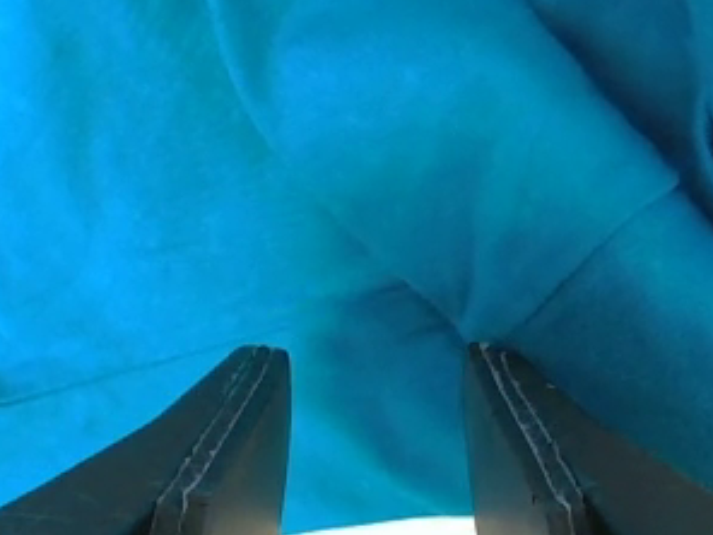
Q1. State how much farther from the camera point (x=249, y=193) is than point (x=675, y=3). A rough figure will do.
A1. About 1 inch

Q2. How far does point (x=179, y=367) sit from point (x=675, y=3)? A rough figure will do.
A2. About 4 inches

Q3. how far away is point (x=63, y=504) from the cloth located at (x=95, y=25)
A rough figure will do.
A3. About 3 inches

